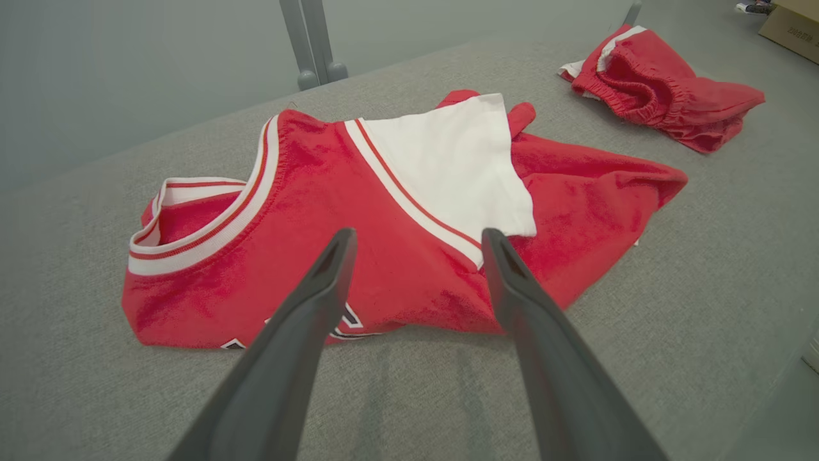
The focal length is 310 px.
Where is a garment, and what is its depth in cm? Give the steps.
Position in the image: (419, 178)
Edge pixels: (139, 231), (667, 201)
Span in pixels = √((667 - 139)² + (231 - 201)²) = 529 px
Actual span ≈ 39.0 cm
Distance = focal length · actual span / span in pixels = 310 · 39.0 / 529 = 22.9 cm
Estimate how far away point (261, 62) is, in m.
0.576
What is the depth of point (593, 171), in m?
0.246
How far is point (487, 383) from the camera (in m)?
0.186
